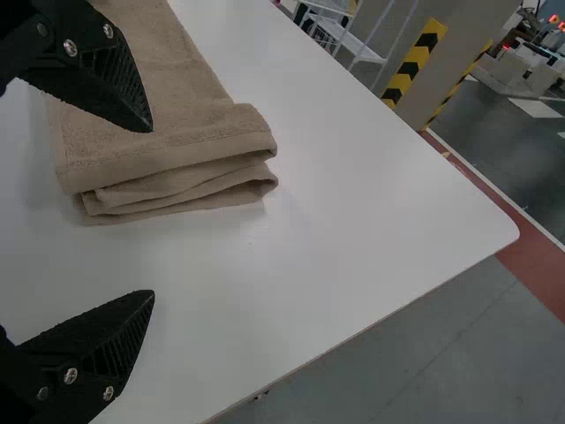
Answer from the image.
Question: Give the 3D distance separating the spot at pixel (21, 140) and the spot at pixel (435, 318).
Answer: About 1.58 meters.

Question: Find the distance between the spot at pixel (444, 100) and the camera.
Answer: Maybe 2.80 meters.

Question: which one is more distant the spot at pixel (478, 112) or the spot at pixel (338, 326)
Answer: The spot at pixel (478, 112) lies farther out.

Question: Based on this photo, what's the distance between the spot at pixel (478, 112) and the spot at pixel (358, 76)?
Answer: Just about 2.69 meters.

